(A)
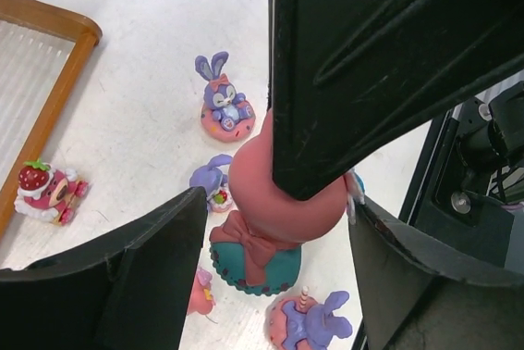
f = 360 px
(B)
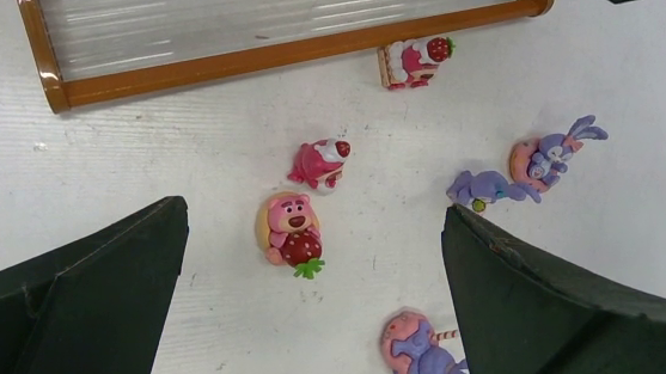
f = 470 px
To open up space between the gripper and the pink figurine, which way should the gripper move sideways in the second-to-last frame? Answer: right
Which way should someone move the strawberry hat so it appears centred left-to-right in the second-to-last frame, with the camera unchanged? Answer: right
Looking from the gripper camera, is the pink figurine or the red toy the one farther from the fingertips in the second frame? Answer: the red toy
